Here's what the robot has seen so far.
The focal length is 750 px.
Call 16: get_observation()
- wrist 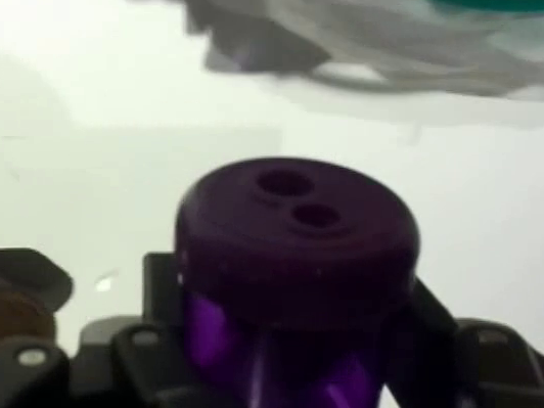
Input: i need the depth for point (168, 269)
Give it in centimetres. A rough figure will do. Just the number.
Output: 15
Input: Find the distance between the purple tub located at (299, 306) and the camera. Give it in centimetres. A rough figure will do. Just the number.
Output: 13
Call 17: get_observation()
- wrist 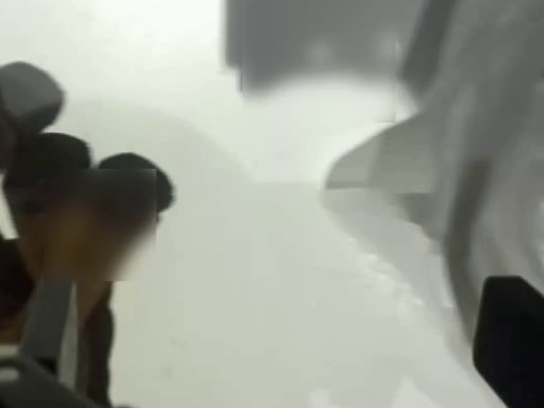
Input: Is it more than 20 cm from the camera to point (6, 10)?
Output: yes
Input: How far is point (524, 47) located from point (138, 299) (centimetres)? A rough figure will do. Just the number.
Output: 18
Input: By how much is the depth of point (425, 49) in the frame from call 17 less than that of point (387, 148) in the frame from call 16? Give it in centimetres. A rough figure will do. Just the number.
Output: 6
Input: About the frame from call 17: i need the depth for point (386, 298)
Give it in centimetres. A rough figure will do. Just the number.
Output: 32
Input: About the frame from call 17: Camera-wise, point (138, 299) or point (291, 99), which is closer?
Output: point (291, 99)
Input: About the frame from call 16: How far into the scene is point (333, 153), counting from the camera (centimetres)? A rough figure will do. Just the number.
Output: 33
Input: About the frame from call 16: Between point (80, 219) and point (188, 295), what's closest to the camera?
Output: point (188, 295)
